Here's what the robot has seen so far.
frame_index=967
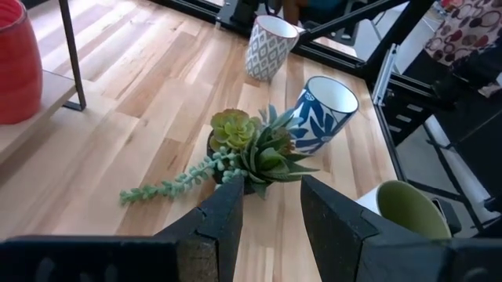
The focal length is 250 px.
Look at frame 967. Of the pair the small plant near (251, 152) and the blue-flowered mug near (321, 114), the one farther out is the blue-flowered mug.
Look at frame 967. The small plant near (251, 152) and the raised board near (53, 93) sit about 24.5cm from each other.
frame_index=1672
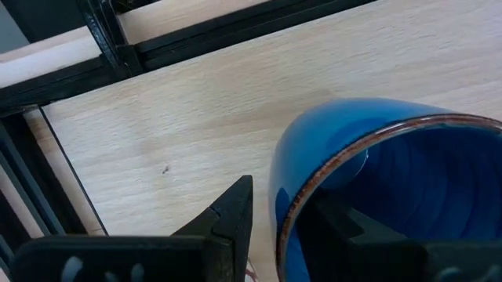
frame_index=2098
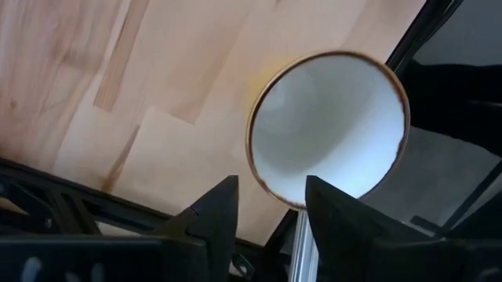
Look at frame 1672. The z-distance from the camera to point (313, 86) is 16.1cm.
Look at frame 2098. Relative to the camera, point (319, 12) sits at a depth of 22.4cm.
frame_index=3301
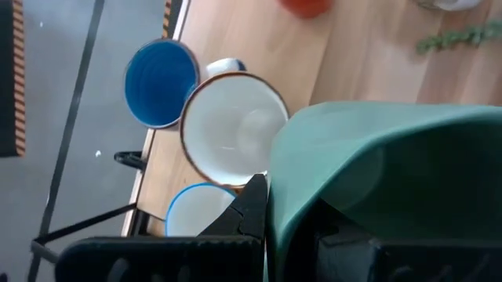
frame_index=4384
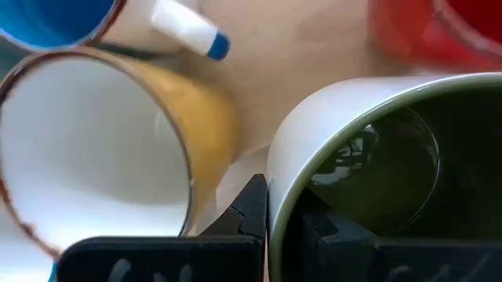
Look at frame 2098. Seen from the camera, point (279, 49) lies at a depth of 23.1cm.
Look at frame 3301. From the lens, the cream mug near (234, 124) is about 20.7cm away.
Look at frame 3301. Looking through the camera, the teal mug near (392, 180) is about 13.7cm away.
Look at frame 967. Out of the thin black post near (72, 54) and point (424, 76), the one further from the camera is point (424, 76).
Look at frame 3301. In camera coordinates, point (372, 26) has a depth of 32.3cm.
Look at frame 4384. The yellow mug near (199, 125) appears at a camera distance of 11.4cm.
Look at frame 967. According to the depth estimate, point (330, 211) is 7.6cm from the camera.
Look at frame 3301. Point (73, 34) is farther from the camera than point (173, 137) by 127.5cm.
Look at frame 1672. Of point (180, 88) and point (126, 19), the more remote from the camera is point (126, 19).
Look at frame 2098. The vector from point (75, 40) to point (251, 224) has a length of 24.8cm.
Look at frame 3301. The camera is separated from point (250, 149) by 20.8cm.
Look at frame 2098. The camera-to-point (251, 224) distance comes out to 29.8cm.
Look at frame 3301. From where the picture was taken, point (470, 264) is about 3.7cm away.
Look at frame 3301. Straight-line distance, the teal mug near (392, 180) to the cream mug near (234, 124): 12.0cm.
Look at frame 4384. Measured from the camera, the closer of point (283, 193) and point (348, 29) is point (283, 193).
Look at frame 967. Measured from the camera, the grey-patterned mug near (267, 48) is 47.3cm away.
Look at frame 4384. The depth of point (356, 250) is 4.5cm.
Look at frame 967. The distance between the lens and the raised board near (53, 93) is 29.6cm.
